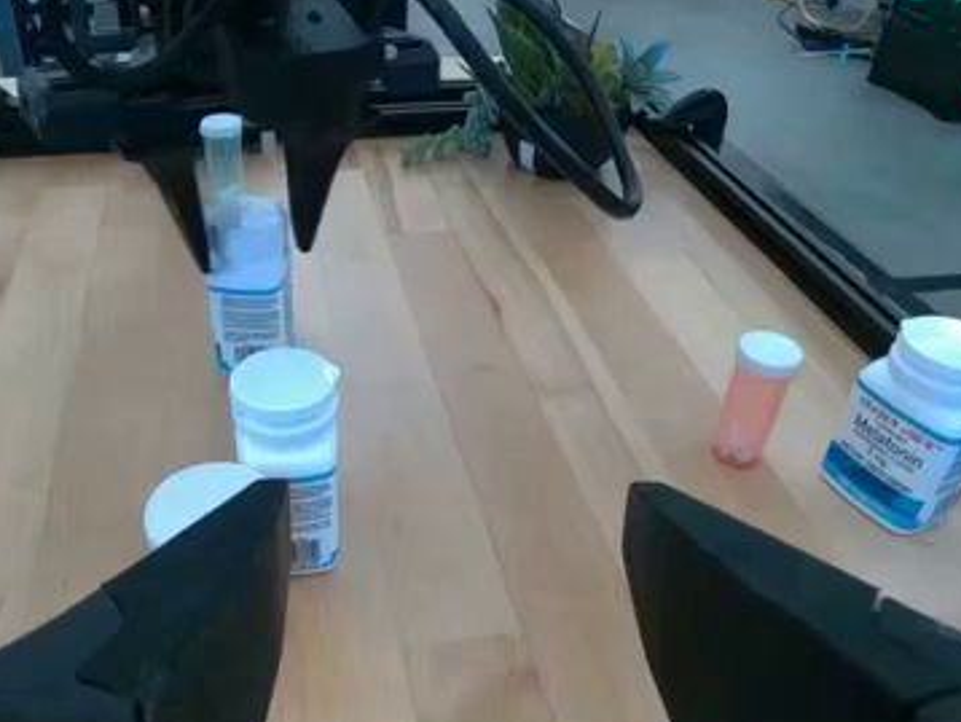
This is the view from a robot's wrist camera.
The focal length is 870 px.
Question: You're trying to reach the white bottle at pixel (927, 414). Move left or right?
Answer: right

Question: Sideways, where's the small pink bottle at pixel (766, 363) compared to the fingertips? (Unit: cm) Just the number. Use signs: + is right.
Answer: 15.7

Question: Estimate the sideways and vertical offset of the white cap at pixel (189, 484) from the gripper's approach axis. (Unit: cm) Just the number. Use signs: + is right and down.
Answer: -7.6, 8.1

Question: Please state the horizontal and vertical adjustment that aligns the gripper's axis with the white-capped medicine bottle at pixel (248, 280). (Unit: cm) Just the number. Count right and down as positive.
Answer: -7.4, 4.4

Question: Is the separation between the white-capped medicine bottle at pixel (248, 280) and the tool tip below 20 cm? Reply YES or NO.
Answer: NO.

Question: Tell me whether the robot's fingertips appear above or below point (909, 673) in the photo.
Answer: Above.

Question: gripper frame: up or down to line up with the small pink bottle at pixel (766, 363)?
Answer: down

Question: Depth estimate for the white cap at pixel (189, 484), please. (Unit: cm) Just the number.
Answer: 30.0

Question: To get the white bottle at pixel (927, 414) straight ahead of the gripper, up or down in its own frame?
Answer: down

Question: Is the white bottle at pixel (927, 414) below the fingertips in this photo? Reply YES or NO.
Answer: NO.

